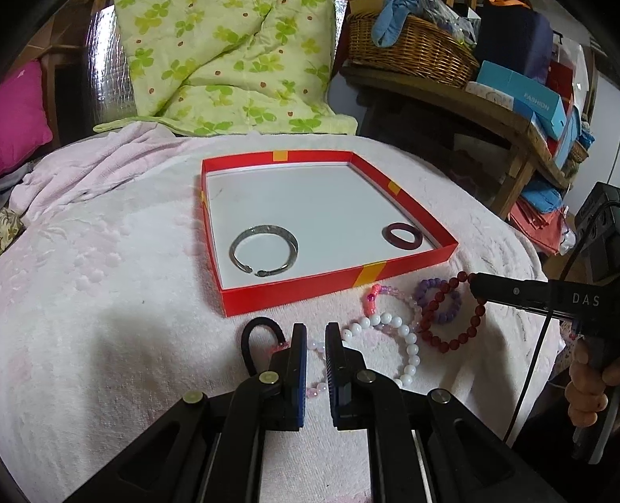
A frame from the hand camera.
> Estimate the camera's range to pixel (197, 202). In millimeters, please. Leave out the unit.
291
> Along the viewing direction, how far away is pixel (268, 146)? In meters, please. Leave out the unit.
0.494
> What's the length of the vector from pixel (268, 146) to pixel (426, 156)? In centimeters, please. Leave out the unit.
70.5
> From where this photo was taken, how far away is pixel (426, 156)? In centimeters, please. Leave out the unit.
87.1
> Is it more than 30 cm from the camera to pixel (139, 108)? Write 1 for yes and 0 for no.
1
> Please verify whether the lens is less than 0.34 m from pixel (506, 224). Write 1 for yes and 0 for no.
0
